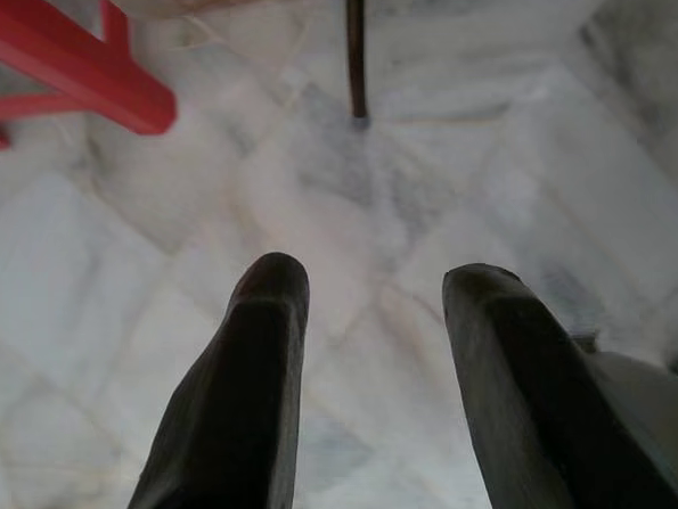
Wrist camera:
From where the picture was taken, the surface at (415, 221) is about 633 millimeters away.
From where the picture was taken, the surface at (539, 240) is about 606 millimeters away.
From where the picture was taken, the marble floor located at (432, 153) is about 629 millimeters away.
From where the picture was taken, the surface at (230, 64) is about 676 millimeters away.
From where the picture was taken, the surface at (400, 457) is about 629 millimeters away.
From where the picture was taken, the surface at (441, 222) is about 627 millimeters away.
